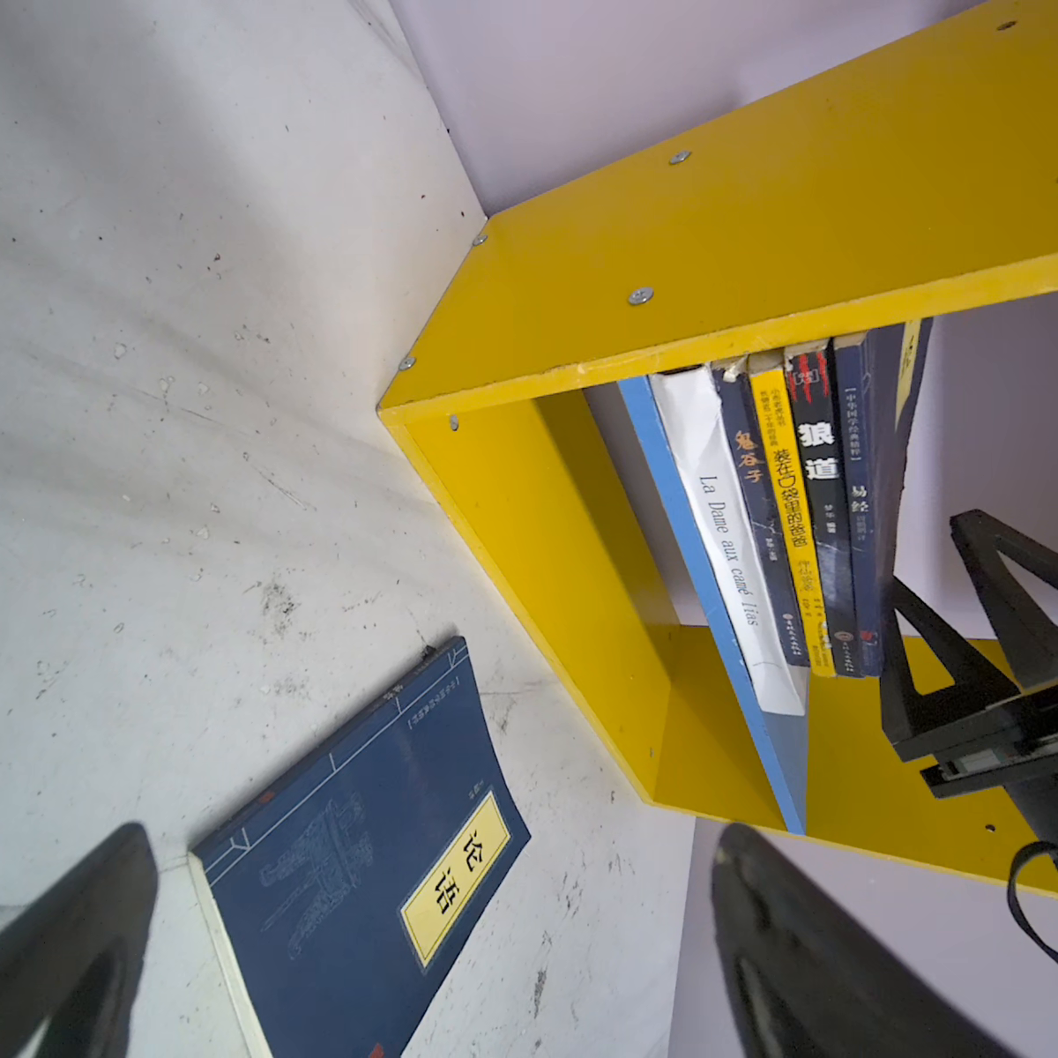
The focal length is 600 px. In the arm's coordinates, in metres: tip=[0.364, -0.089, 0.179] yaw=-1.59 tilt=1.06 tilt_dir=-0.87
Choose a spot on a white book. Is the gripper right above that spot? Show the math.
White book: pixel (689, 402)
Where the gripper would land: (25, 746)
Error right in the picture ≈ 0.170 m
Error up in the picture ≈ 0.118 m
Picture right, in the arm's axes = (cos(yaw), sin(yaw)) = (cos(-1.59), sin(-1.59)) = (-0.019, -1.000)
Picture up, in the arm's axes = (-sin(yaw), cos(yaw)) = (1.000, -0.019)
Move = error right · picture right + error up · picture up = 0.170 · (-0.019, -1.000) + 0.118 · (1.000, -0.019) = (0.115, -0.172) m
Target = tip + move = (0.364, -0.089) + (0.115, -0.172) = (0.479, -0.261) m
Length of the move = √(0.115² + (-0.172)²) = 0.207 m
Lined up (within 0.02 m)? 0.207 ≥ 0.02, so no
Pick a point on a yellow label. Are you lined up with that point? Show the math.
Yellow label: pixel (448, 887)
Where the gripper would land: (25, 746)
Error right in the picture ≈ 0.202 m
Error up in the picture ≈ -0.098 m
Picture right, in the arm's axes = (cos(yaw), sin(yaw)) = (cos(-1.59), sin(-1.59)) = (-0.019, -1.000)
Picture up, in the arm's axes = (-sin(yaw), cos(yaw)) = (1.000, -0.019)
Move = error right · picture right + error up · picture up = 0.202 · (-0.019, -1.000) + (-0.098) · (1.000, -0.019) = (-0.102, -0.200) m
Target = tip + move = (0.364, -0.089) + (-0.102, -0.200) = (0.262, -0.289) m
Length of the move = √((-0.102)² + (-0.200)²) = 0.225 m
Lined up (within 0.02 m)? 0.225 ≥ 0.02, so no
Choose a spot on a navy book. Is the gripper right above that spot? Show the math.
Navy book: pixel (347, 879)
Where the gripper would land: (25, 746)
Error right in the picture ≈ 0.131 m
Error up in the picture ≈ -0.073 m
Picture right, in the arm's axes = (cos(yaw), sin(yaw)) = (cos(-1.59), sin(-1.59)) = (-0.019, -1.000)
Picture up, in the arm's axes = (-sin(yaw), cos(yaw)) = (1.000, -0.019)
Move = error right · picture right + error up · picture up = 0.131 · (-0.019, -1.000) + (-0.073) · (1.000, -0.019) = (-0.075, -0.130) m
Target = tip + move = (0.364, -0.089) + (-0.075, -0.130) = (0.289, -0.219) m
Length of the move = √((-0.075)² + (-0.130)²) = 0.150 m
Lined up (within 0.02 m)? 0.150 ≥ 0.02, so no
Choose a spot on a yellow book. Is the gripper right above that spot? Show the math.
Yellow book: pixel (765, 365)
Where the gripper would land: (25, 746)
Error right in the picture ≈ 0.160 m
Error up in the picture ≈ 0.122 m
Picture right, in the arm's axes = (cos(yaw), sin(yaw)) = (cos(-1.59), sin(-1.59)) = (-0.019, -1.000)
Picture up, in the arm's axes = (-sin(yaw), cos(yaw)) = (1.000, -0.019)
Move = error right · picture right + error up · picture up = 0.160 · (-0.019, -1.000) + 0.122 · (1.000, -0.019) = (0.119, -0.162) m
Target = tip + move = (0.364, -0.089) + (0.119, -0.162) = (0.483, -0.251) m
Length of the move = √(0.119² + (-0.162)²) = 0.201 m
Lined up (within 0.02 m)? 0.201 ≥ 0.02, so no
